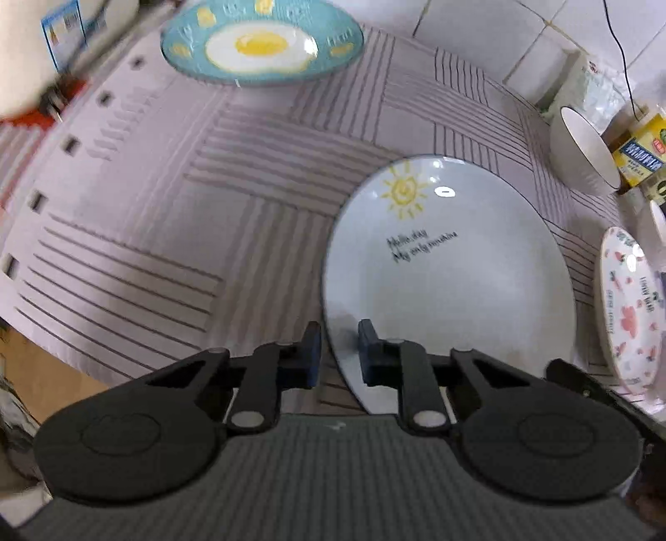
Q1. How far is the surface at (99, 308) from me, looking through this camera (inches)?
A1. About 5.1 inches.

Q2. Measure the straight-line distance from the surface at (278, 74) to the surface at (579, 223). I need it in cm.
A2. Best guess: 32.2 centimetres.

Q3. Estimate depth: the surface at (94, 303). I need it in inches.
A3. Close to 5.1 inches.

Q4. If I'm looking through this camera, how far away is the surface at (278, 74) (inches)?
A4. It's roughly 8.3 inches from the lens.

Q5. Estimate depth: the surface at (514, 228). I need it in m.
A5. It's 0.196 metres away.

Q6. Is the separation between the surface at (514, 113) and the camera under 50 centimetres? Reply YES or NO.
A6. YES.

